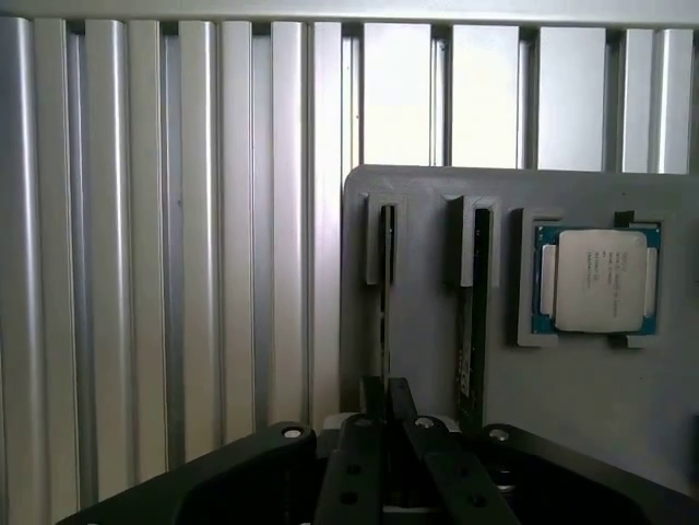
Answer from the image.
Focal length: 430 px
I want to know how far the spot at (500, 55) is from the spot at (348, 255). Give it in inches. 4.5
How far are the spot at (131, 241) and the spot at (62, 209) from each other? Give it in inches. 1.3
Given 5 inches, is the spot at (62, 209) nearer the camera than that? No.
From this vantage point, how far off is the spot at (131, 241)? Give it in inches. 7.5
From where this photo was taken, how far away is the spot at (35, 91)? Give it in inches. 7.4
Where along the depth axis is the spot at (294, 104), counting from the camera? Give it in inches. 7.5
